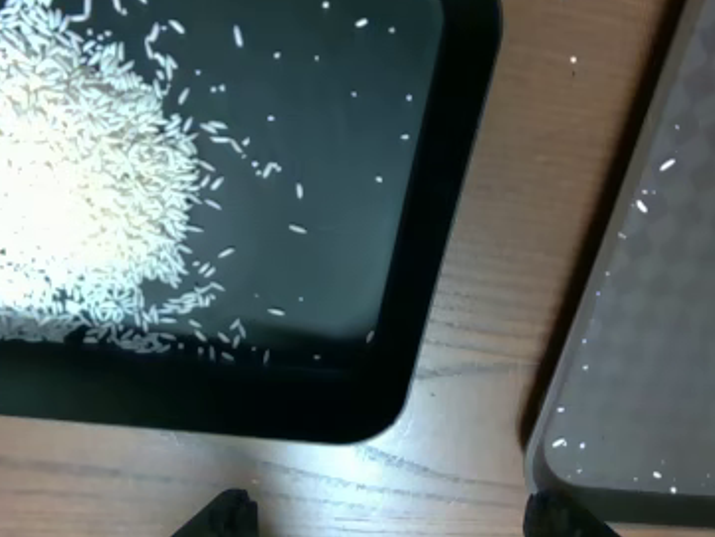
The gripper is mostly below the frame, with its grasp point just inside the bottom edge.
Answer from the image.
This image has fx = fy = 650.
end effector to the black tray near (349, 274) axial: 17.8 cm.
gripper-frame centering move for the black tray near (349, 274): 1.5 cm to the left / 4.0 cm down.
